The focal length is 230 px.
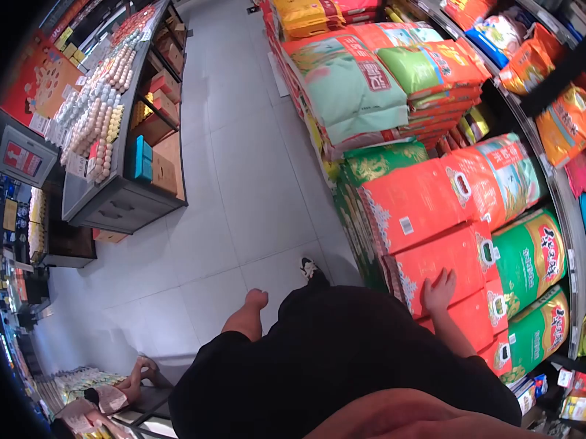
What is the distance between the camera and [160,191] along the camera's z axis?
1.63 meters

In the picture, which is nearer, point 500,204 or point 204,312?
point 500,204

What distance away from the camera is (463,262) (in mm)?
614

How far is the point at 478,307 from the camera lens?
1.858 ft

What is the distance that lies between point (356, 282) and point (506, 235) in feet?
3.32

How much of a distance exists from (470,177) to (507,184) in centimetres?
19.0

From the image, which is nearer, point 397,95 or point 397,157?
point 397,95

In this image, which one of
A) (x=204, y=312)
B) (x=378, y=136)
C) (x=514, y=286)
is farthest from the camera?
(x=204, y=312)

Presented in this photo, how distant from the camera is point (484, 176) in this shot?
2.091 ft

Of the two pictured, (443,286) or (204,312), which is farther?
(204,312)

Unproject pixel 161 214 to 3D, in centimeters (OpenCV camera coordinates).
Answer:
(-121.5, -5.0, 182.1)

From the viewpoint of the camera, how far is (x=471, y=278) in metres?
0.60

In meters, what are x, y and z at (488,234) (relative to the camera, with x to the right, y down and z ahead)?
(0.708, 0.055, 0.596)

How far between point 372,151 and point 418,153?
0.686 feet

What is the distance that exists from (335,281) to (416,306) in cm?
81.9

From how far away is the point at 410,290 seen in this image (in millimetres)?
648

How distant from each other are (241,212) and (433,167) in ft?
4.59

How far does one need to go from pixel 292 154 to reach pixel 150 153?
3.862 feet

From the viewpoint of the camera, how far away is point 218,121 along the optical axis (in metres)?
1.98

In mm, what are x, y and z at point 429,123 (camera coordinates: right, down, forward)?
(686, -507, 935)

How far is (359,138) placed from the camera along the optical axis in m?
0.97

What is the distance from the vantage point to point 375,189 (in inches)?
27.41

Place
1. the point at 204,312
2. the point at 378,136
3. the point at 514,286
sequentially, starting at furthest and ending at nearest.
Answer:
the point at 204,312, the point at 378,136, the point at 514,286
